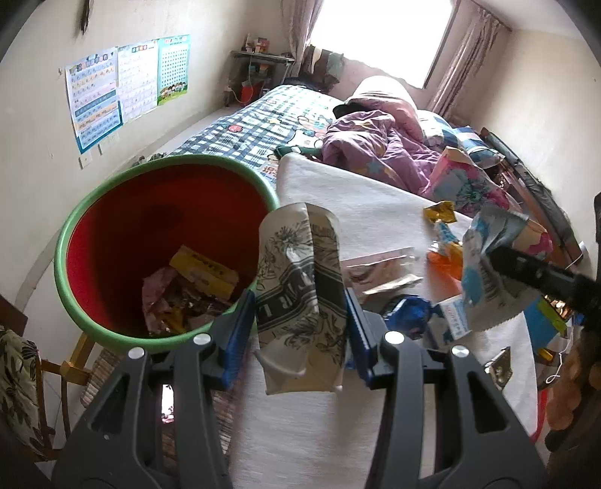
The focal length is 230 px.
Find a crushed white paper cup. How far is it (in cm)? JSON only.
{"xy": [301, 293], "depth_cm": 9.4}
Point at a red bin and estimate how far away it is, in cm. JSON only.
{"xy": [113, 241], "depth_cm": 22.9}
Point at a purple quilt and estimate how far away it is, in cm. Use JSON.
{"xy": [376, 143], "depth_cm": 100.9}
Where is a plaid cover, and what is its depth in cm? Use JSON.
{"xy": [263, 124], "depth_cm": 118.9}
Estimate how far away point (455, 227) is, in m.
0.40
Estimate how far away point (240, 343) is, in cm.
8.3
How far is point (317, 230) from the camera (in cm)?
10.9
